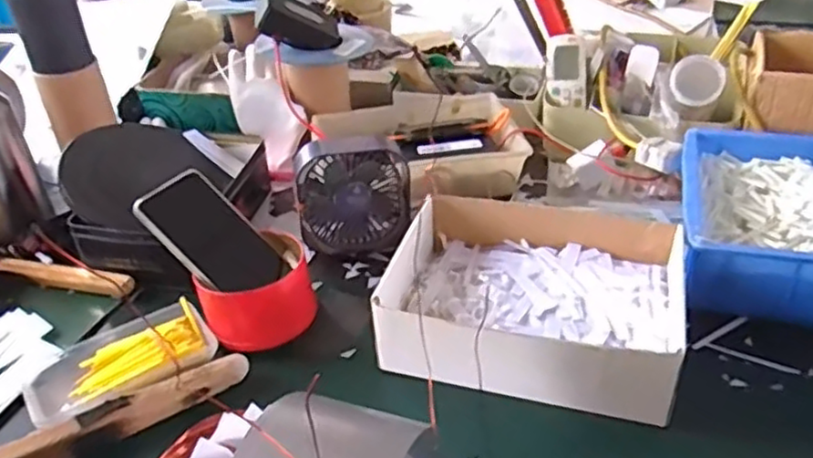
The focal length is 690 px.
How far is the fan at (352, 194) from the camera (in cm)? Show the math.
Opposite edges: (353, 136), (353, 254)
Real size ≈ 12.5 cm
Size in the image = 254 - 136 = 118 px
Depth = focal length * real size / size in the image = 690 * 12.5 / 118 = 73.1 cm
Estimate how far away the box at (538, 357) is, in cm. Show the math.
Opposite edges: (371, 295), (684, 357)
Real size ≈ 28.1 cm
Size in the image = sqrt((684 - 371)^2 + (357 - 295)^2) = 319 px
Depth = focal length * real size / size in the image = 690 * 28.1 / 319 = 60.8 cm
